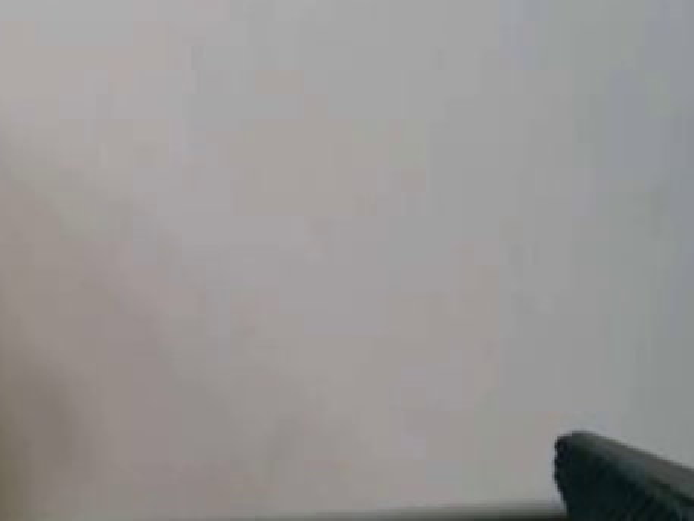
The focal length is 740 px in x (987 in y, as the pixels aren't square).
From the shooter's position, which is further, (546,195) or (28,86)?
(546,195)

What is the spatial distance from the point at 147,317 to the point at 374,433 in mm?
230

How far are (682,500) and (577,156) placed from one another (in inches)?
24.07

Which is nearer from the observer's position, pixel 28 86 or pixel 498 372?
pixel 28 86

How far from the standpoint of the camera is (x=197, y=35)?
1.996 feet

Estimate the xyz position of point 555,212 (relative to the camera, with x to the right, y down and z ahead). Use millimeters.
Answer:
(177, -28, 697)

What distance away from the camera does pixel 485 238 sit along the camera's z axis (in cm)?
69.1

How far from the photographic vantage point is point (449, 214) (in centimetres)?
68.0

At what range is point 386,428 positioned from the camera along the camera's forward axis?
0.711m

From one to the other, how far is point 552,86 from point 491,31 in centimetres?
6.5

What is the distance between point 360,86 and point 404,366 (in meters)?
0.195

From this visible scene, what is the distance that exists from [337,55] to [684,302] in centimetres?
36.4

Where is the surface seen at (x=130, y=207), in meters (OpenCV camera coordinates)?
(-0.187, -0.035, 0.623)

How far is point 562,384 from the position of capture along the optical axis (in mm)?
734

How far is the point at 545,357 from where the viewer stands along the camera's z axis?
72.4cm

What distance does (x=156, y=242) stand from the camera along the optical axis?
634 millimetres

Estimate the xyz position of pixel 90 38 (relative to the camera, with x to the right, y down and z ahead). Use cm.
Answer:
(-20.8, -13.6, 59.2)

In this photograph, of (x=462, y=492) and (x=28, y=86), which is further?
(x=462, y=492)

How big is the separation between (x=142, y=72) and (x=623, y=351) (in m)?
0.475

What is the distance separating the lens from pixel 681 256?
728mm

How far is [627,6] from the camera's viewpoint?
673 mm
